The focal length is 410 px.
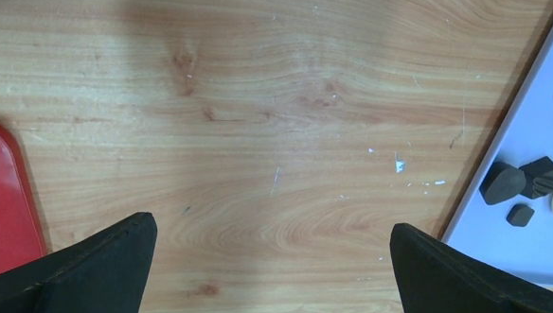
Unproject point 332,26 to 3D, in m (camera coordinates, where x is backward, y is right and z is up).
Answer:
(-0.249, 0.034, 0.078)

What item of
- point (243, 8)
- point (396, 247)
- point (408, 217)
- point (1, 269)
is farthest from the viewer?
point (408, 217)

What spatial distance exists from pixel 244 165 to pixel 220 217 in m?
0.04

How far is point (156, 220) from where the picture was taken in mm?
277

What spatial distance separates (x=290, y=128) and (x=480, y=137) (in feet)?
0.49

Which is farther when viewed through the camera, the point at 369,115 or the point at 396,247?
the point at 369,115

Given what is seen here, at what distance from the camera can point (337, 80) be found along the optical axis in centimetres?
26.4

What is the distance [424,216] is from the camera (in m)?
0.33

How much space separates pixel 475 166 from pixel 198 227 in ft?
0.71

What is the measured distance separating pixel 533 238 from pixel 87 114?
37.9 cm

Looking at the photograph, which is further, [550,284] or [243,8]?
[550,284]

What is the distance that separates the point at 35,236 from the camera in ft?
0.85

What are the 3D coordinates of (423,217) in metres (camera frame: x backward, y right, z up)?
(-0.329, 0.119, -0.049)

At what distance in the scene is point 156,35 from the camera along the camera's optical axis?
0.751 ft

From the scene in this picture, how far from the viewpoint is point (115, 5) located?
218mm

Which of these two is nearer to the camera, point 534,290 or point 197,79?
point 534,290

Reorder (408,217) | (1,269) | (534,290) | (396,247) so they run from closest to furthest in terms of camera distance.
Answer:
(534,290), (396,247), (1,269), (408,217)

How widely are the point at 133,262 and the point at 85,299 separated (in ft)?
0.10

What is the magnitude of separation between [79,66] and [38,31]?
0.083 feet

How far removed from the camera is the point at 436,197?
32.3cm

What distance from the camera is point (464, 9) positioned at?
0.26 m

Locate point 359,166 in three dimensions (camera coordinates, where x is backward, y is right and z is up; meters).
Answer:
(-0.295, 0.059, -0.008)

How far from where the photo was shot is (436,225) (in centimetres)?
33.7
